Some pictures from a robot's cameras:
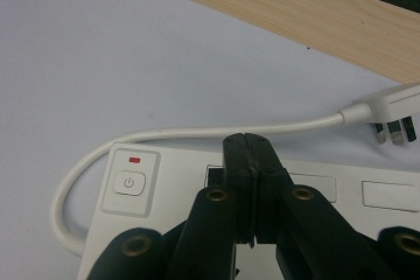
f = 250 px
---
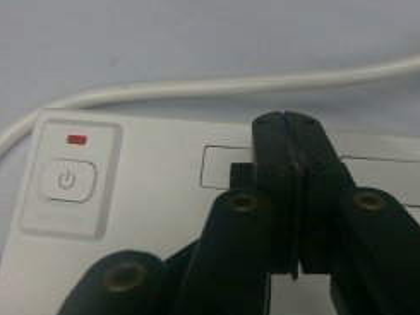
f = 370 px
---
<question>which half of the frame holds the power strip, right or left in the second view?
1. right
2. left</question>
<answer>2</answer>
